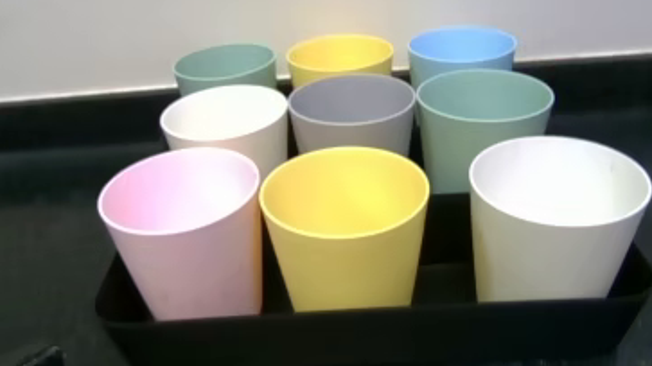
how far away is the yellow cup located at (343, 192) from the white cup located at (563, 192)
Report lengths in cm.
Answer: 12.5cm
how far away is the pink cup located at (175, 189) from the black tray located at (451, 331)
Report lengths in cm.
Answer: 17.4cm
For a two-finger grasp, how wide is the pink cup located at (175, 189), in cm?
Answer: 7.4cm
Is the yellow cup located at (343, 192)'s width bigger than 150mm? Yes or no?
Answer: no
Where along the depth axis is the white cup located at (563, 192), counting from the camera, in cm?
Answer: 33.0cm
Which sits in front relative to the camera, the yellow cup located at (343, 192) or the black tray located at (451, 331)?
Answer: the black tray
